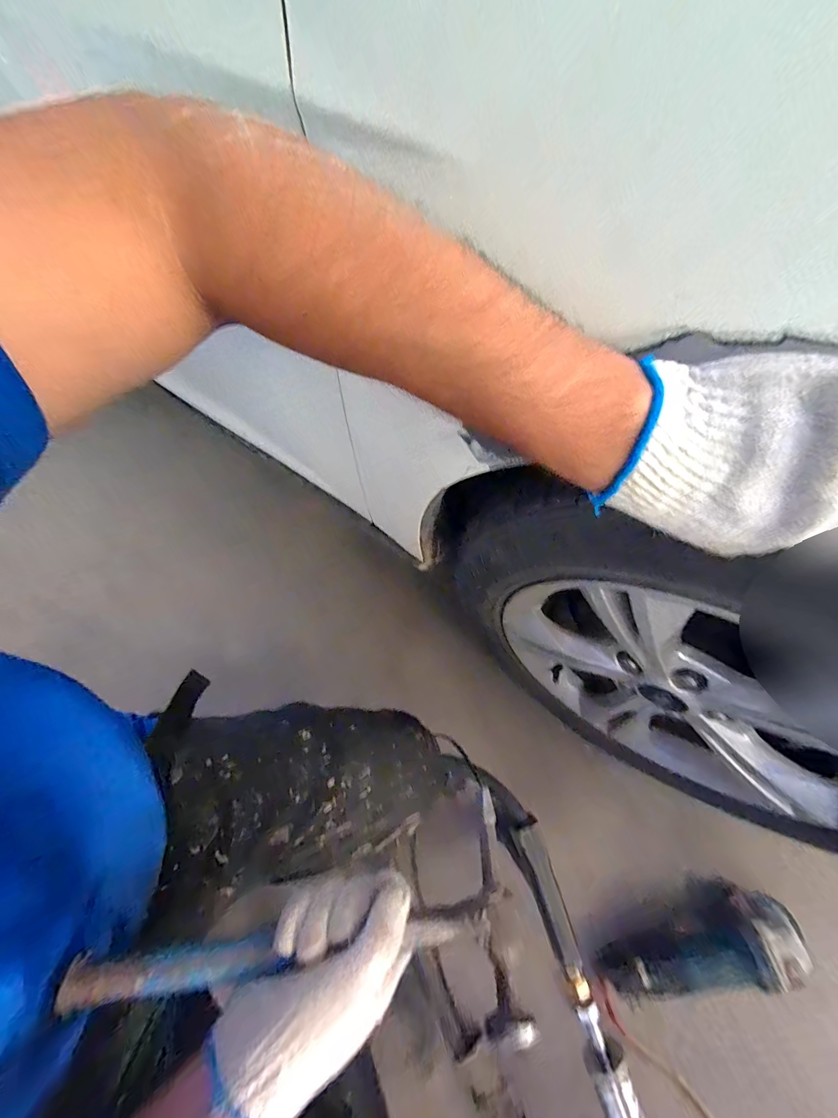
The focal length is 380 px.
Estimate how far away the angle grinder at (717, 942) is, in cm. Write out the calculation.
Edges: (595, 966), (809, 953)
Actual size across the view ≈ 29.2 cm
Size in the image = √((809 − 595)² + (966 − 953)²) = 214 px
Depth = focal length × actual size / size in the image = 380 × 29.2 / 214 = 51.9 cm
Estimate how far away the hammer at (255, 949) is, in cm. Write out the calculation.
Edges: (61, 982), (507, 896)
Actual size across the view ≈ 31.1 cm
Size in the image = √((507 − 61)² + (982 − 896)²) = 454 px
Depth = focal length × actual size / size in the image = 380 × 31.1 / 454 = 26.0 cm
